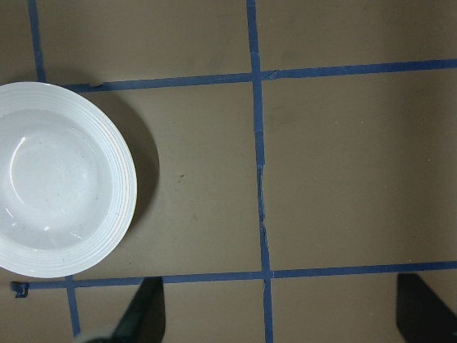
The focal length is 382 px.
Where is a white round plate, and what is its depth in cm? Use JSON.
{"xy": [51, 179], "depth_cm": 45.1}
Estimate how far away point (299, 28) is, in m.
0.425
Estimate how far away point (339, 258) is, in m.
0.464
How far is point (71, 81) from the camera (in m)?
0.438
